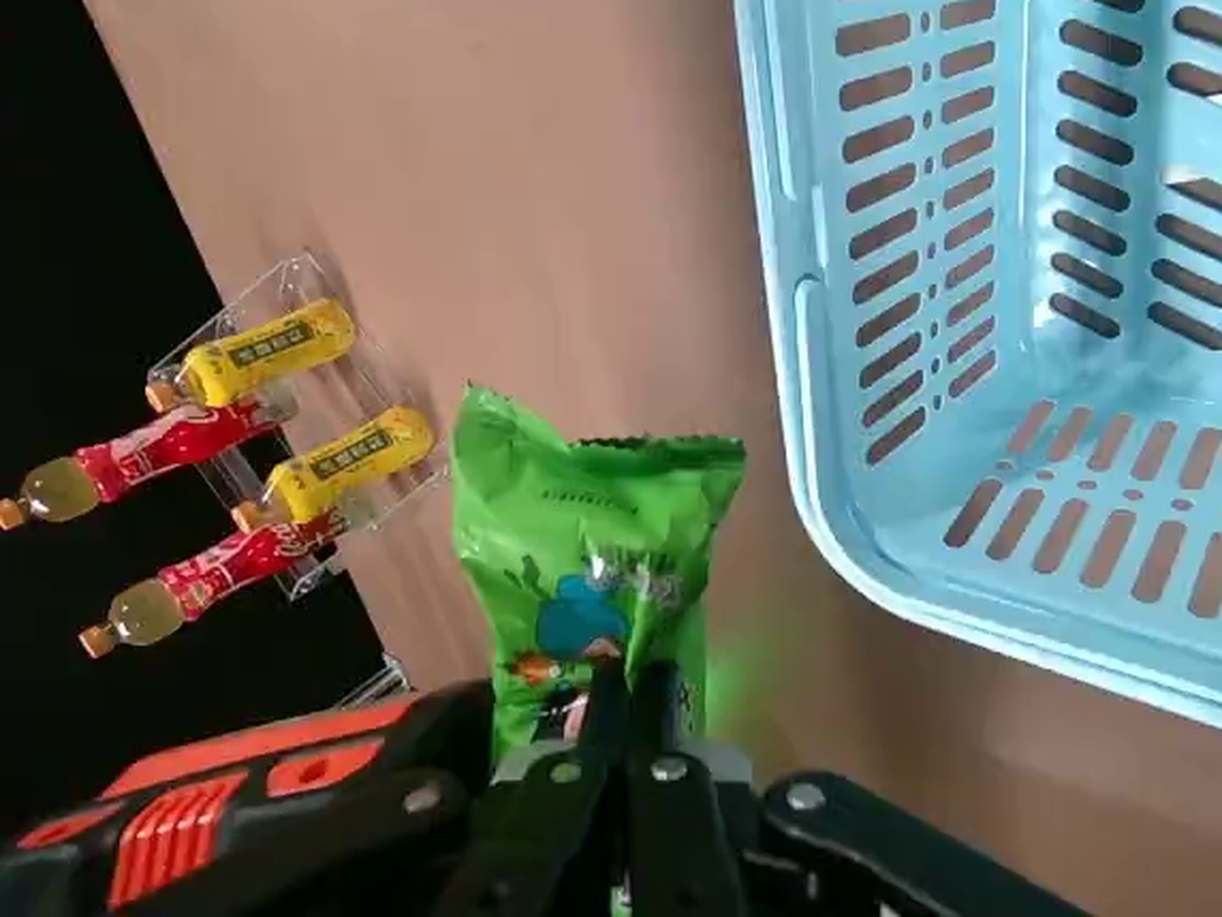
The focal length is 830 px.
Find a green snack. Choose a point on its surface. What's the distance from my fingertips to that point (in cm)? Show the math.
Where the fingertips would meet: pixel (641, 697), depth ≈ 15.6 cm
Green snack: pixel (582, 537), depth ≈ 14.6 cm
Forward = object depth - fingertip depth = 14.6 - 15.6 = -1.0 cm
Right of the fingertips ≈ -1.0 cm
Down from the fingertips ≈ -3.2 cm
Distance = √(forward² + right² + down²) = √((-1.0)² + (-1.0)² + (-3.2)²) = 3.5 cm
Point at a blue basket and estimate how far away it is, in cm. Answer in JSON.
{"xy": [1060, 120], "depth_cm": 39.3}
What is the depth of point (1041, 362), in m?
0.447
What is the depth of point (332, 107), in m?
0.792
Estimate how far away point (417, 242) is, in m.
0.799
